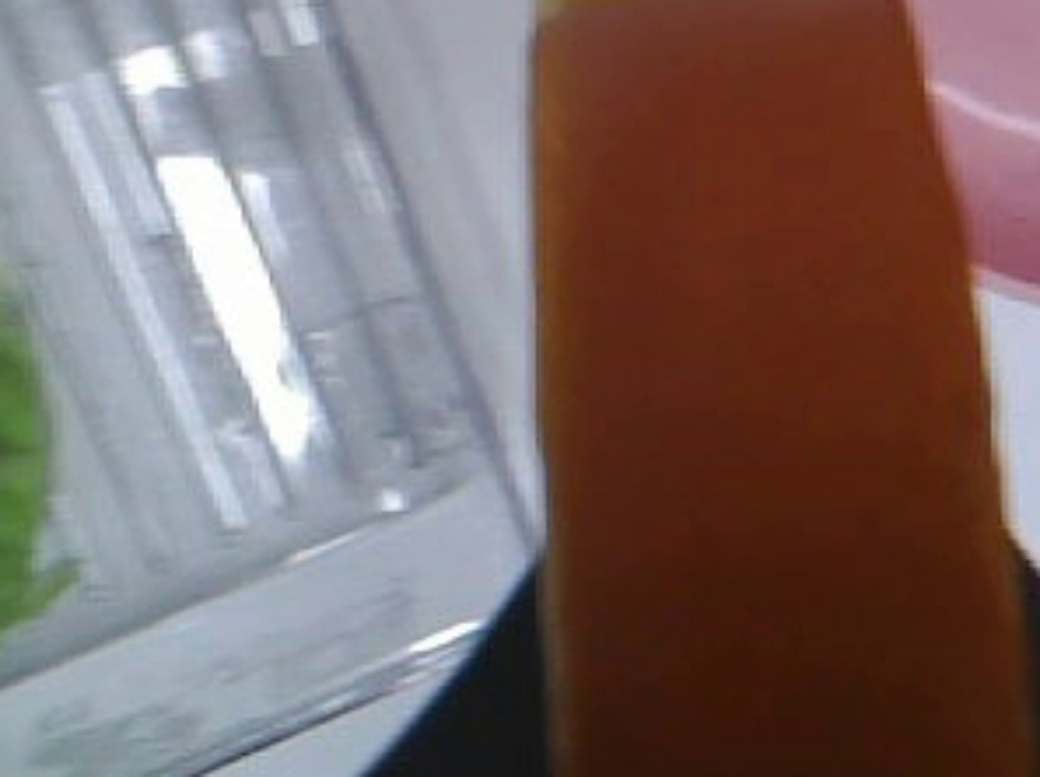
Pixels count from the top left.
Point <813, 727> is 232 mm above the tabletop.
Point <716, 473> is 229 mm above the tabletop.
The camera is 292 mm above the tabletop.
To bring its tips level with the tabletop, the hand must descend 181 mm.
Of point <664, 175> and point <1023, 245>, point <664, 175> is higher.
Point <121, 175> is 0 mm above the tabletop.
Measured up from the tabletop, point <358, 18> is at 0 mm.
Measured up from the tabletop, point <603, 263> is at 225 mm.
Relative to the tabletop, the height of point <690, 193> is 224 mm.
